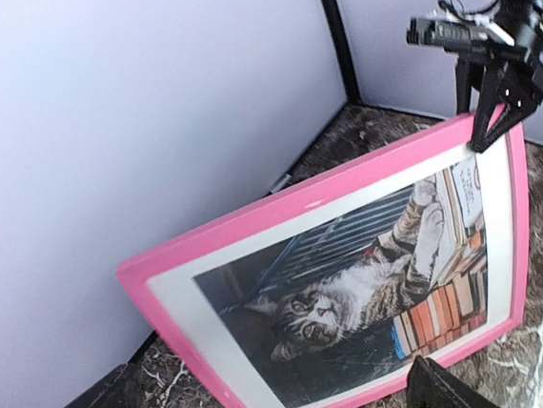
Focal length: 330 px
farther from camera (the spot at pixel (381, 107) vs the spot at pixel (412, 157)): the spot at pixel (381, 107)
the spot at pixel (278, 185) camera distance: 0.758 m
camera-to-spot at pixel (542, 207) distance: 0.472 m
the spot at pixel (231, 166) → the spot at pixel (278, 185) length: 0.144 m
